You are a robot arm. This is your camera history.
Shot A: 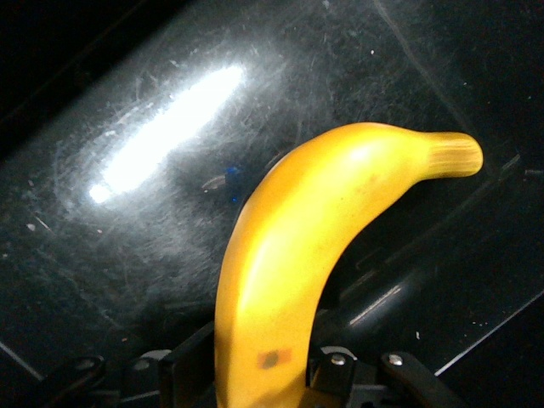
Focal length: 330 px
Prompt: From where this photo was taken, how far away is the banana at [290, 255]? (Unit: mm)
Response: 106

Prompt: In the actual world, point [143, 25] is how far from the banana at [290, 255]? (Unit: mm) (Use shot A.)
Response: 107

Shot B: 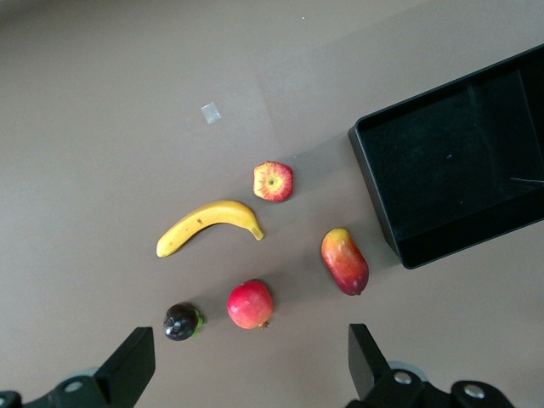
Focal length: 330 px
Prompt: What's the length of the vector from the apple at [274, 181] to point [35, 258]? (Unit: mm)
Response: 468

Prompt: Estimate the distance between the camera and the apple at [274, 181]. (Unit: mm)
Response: 516

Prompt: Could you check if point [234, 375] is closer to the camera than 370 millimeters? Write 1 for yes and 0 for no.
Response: 0

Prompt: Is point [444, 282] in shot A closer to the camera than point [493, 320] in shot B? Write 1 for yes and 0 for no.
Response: 1

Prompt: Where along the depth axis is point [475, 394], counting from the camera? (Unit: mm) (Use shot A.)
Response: 149

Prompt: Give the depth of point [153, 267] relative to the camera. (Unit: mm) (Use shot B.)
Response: 603

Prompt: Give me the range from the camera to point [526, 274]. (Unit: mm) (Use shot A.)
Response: 162

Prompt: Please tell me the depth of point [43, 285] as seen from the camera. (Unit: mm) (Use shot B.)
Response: 610

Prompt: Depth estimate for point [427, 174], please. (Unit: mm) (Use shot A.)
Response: 130

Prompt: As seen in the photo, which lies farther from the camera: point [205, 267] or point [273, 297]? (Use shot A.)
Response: point [205, 267]

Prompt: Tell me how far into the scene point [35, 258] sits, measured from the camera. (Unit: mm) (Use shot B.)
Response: 601

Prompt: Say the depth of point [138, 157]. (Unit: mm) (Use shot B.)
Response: 570

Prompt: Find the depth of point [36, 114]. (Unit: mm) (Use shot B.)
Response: 558

